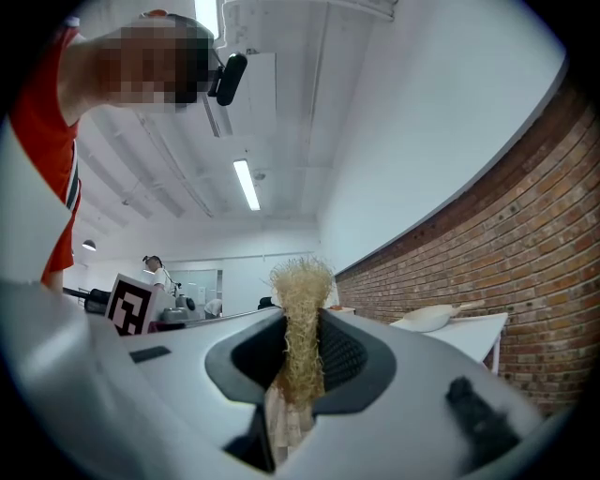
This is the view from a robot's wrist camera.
Tell me which of the point at (203,190) and the scrubber @ (303,328) is more distant from the lens.
the point at (203,190)
is the point at (242,257) nearer to camera compared to the point at (366,224)
no
Depth ordering question: the point at (250,277) in front of the point at (408,165) relative to the camera?
no
Tell me the distance between the point at (408,165) and the scrubber @ (303,328). Use m.
1.26 m
If I'm looking through this camera, how far away is the point at (182,256)? Use m.
3.13 m
Under 2 m from the camera, the point at (408,241)?
yes
